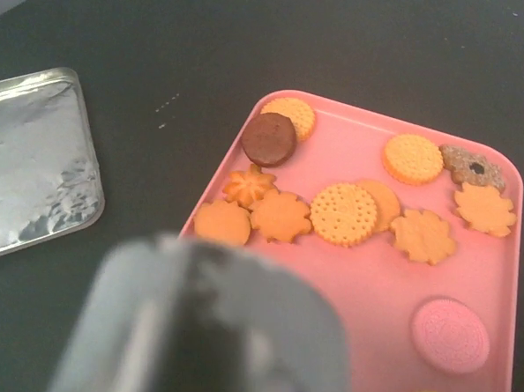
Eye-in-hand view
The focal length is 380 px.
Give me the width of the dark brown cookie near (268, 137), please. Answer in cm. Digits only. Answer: 4.4
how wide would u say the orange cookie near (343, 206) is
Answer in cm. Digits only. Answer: 4.5
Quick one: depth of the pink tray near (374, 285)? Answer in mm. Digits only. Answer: 257
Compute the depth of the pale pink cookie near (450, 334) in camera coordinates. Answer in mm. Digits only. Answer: 233
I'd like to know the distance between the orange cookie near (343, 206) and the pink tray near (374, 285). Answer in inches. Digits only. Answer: 2.3
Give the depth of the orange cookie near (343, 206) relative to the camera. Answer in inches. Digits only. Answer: 10.7
